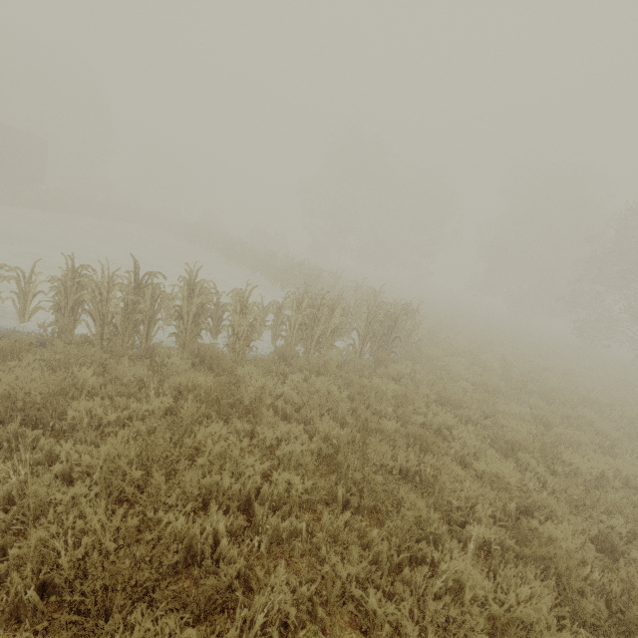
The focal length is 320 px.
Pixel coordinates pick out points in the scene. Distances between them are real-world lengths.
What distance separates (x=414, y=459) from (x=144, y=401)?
13.6 ft

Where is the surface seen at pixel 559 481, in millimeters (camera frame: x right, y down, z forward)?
(3986, 2698, 5281)

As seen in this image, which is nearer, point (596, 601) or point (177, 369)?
point (596, 601)

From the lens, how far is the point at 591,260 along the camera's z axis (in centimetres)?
2216

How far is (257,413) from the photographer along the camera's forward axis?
17.5 feet

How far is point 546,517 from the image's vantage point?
15.4ft

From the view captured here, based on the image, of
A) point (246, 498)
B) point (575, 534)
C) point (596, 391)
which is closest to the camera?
point (246, 498)

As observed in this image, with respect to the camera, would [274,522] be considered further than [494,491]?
No

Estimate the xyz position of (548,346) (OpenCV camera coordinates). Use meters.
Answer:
(14.94, 1.78, 20.73)

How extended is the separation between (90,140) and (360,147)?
34.1m

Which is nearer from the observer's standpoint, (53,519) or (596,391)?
(53,519)

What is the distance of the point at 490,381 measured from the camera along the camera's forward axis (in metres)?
9.33

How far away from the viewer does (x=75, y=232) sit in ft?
70.3

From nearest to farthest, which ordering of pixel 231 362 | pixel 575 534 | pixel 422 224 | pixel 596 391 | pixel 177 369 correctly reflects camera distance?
pixel 575 534
pixel 177 369
pixel 231 362
pixel 596 391
pixel 422 224

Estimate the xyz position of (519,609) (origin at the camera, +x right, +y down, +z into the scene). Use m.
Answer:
(1.72, 2.49, 2.74)

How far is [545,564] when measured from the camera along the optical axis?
3885 millimetres

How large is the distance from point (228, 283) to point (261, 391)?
12.9m

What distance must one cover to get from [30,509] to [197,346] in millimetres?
3876

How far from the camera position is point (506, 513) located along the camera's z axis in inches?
178
